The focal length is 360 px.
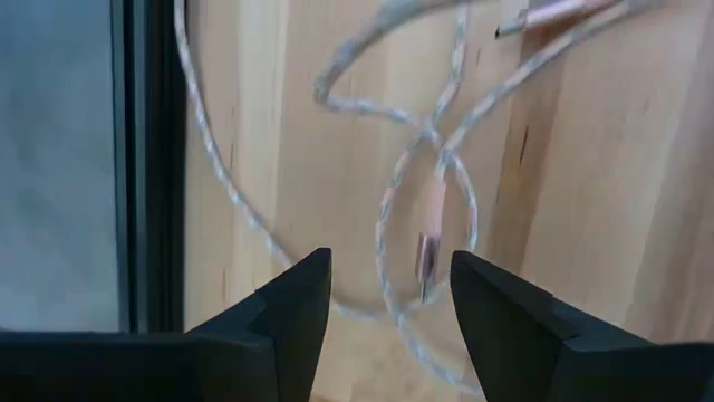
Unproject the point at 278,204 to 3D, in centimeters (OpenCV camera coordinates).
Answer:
(-3.6, 0.0, 16.1)

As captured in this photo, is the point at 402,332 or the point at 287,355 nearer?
the point at 287,355

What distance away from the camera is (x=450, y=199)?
13.1cm

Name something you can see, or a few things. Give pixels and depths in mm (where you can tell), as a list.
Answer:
- USB plug (430, 248): 136 mm
- braided cable (384, 214)

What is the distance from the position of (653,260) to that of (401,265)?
8.1 centimetres

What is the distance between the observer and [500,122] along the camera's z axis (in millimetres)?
121

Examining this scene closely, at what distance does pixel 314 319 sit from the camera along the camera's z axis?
3.23 inches

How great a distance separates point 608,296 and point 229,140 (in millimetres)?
161

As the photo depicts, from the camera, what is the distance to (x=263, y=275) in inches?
6.66

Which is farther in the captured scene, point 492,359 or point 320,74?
point 320,74

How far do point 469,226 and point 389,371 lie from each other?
0.229 feet

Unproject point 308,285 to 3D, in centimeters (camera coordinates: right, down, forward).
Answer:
(-1.1, 1.8, 7.9)

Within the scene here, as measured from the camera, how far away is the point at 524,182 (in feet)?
0.396

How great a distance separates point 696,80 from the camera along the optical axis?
10.0cm

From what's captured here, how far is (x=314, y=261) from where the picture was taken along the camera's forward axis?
0.306ft

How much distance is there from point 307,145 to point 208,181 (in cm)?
5.9

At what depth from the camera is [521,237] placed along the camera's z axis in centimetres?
12.3

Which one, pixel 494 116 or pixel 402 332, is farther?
pixel 402 332
